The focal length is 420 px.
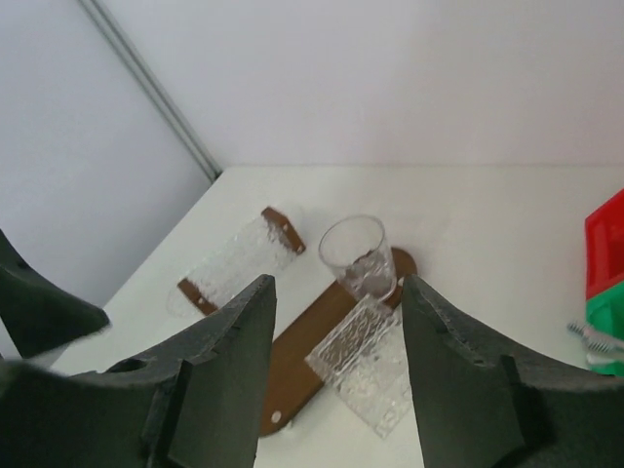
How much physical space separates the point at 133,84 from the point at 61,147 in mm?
202

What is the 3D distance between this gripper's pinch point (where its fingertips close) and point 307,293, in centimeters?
49.0

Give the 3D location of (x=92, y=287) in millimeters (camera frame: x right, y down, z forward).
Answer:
(-449, 109, 895)

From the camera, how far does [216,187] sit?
995 mm

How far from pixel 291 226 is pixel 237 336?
57.9cm

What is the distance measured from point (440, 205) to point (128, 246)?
674mm

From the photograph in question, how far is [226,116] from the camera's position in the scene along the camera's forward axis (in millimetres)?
908

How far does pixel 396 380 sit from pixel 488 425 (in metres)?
0.44

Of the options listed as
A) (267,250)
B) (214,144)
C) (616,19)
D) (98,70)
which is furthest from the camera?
(214,144)

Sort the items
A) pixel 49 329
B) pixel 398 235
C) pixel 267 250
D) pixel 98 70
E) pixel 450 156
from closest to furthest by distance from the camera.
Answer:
pixel 49 329
pixel 398 235
pixel 450 156
pixel 267 250
pixel 98 70

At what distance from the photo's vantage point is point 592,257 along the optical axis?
0.44m

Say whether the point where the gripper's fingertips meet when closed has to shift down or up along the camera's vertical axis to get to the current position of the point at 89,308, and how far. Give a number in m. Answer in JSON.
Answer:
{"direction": "down", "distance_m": 0.033}

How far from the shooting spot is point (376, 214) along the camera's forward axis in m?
0.69

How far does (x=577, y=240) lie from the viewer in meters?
0.49

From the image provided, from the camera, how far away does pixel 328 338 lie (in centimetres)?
45.8

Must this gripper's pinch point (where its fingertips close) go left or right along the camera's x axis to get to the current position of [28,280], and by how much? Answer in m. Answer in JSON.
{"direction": "left", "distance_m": 0.200}

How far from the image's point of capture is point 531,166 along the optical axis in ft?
2.02

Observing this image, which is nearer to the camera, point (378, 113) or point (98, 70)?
point (378, 113)

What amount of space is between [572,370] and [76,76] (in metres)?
0.97

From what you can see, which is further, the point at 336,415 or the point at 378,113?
the point at 378,113

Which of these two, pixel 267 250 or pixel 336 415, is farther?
pixel 267 250

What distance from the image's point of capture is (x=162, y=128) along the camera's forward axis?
97.9cm

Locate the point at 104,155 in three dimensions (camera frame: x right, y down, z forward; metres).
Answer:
(-0.421, -0.160, 0.889)

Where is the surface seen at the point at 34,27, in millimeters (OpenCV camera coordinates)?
(-488, -365, 775)

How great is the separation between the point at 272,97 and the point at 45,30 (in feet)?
1.38

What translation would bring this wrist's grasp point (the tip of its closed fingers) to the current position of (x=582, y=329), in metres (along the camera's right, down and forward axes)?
(0.232, 0.068, 0.206)

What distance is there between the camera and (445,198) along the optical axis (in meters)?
0.65
